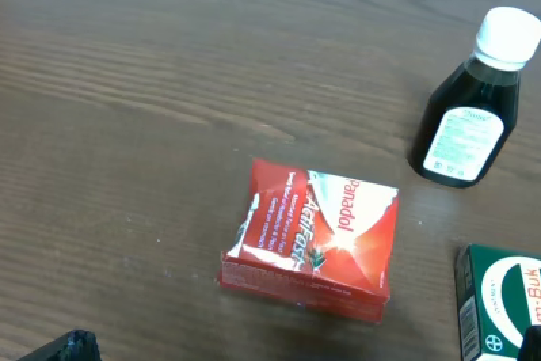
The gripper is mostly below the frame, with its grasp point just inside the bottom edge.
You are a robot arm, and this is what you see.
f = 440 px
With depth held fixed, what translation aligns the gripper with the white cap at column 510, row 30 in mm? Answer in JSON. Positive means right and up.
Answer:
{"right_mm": 110, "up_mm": 49}
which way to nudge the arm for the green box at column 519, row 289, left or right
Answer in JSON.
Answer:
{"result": "right"}
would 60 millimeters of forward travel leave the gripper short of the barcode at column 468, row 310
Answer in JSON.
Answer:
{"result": true}
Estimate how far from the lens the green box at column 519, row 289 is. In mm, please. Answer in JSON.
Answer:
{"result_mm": 221}
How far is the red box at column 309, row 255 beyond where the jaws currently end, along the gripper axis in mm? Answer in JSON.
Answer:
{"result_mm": 111}
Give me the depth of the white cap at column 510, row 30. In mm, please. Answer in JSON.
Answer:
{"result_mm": 226}
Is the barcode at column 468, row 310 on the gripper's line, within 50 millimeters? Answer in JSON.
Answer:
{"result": false}
